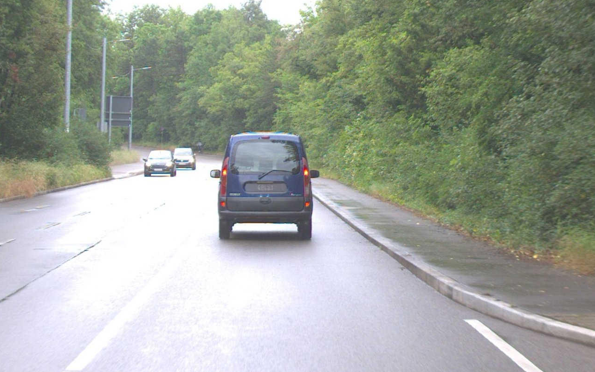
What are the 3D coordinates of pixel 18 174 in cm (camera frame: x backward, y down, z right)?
(-4584, -32, -800)

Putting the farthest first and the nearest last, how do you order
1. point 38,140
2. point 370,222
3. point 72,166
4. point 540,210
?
point 72,166 > point 38,140 > point 370,222 > point 540,210

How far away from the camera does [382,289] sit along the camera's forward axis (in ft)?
57.5

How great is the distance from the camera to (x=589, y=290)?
16.0 meters

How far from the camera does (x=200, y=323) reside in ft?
46.2

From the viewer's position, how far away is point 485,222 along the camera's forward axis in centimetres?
2846

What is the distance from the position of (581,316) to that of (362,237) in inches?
551

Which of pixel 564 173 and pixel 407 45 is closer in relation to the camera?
pixel 564 173

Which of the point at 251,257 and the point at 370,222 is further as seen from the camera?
the point at 370,222

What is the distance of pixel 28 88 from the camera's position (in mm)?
55923

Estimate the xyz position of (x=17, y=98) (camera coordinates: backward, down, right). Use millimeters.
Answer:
(-52426, -2872, -9217)

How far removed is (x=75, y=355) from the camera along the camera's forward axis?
11992mm

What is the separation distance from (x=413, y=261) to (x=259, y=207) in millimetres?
5432

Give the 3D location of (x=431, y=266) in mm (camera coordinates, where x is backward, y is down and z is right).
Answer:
(-19013, 954, 1601)

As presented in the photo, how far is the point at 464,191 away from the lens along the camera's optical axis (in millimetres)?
33440

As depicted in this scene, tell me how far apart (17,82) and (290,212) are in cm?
2771

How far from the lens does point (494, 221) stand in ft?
94.8

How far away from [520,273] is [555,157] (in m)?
4.19

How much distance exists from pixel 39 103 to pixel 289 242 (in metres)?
31.0

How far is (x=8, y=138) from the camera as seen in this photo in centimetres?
4647

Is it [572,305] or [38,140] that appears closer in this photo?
[572,305]

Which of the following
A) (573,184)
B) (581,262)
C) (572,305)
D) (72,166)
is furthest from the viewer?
(72,166)

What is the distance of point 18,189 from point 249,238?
1947cm
